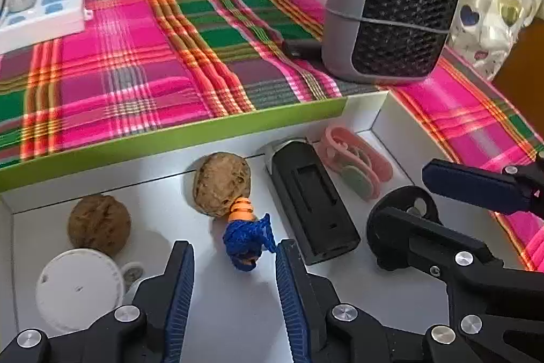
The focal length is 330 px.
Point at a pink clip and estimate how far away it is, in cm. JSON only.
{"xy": [352, 163], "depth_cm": 17.5}
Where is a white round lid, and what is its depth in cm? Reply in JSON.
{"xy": [79, 290], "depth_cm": 10.1}
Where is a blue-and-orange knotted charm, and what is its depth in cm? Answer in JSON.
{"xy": [247, 239], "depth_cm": 13.6}
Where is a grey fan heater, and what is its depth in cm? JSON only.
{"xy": [392, 11], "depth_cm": 19.8}
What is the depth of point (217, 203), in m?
0.146
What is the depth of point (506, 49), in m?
0.555
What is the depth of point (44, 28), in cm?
25.8
